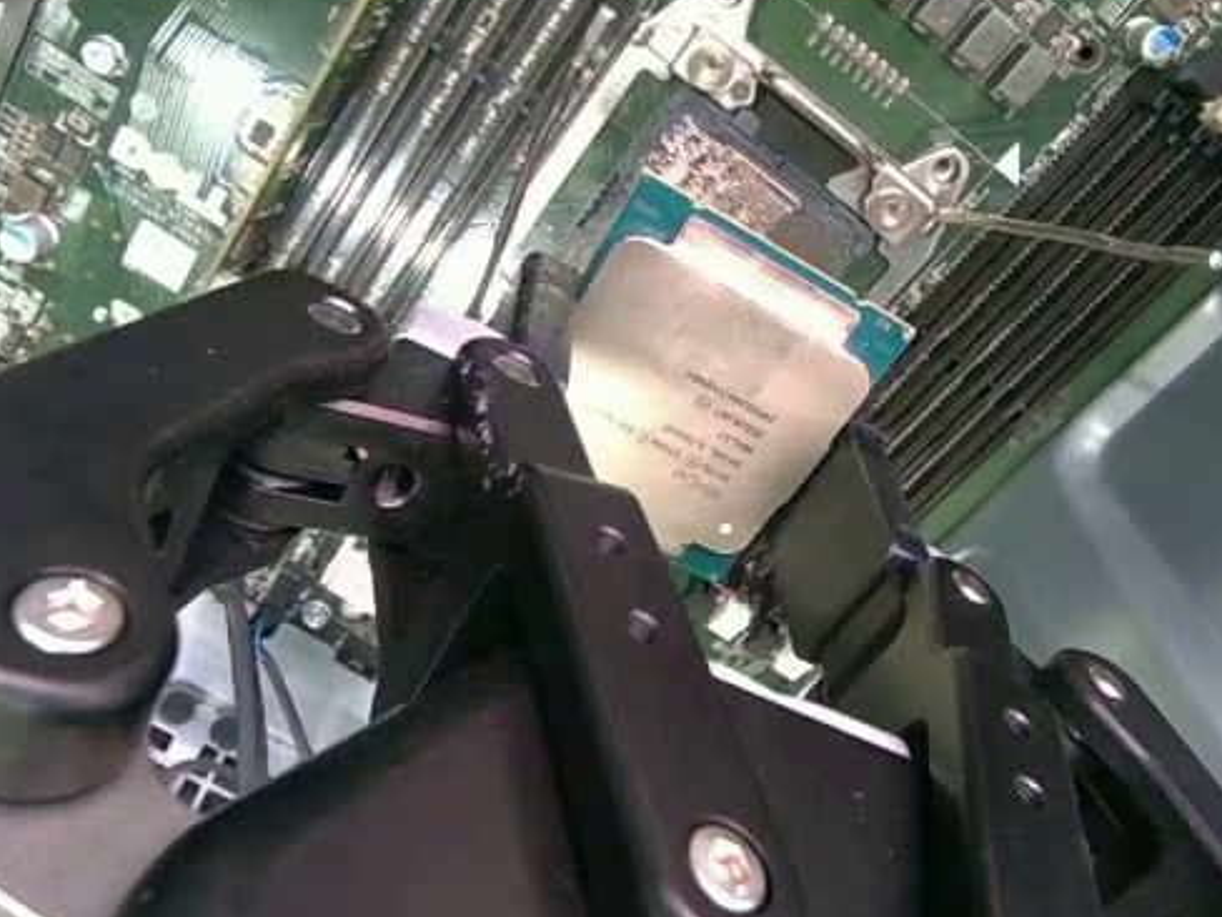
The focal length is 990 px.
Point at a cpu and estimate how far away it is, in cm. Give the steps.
Pixel: (734, 402)
Opposite edges: (576, 307), (821, 457)
Apparent span = √((821 - 576)² + (457 - 307)²) = 287 px
Physical span ≈ 4.2 cm
Distance = focal length · physical span / apparent span = 990 · 4.2 / 287 = 14.5 cm
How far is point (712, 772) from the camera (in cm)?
6.7
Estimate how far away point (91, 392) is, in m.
0.077
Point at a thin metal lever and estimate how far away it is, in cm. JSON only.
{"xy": [1080, 241], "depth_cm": 19.4}
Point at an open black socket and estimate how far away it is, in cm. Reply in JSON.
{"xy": [767, 181], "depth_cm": 20.1}
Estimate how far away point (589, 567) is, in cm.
8.0
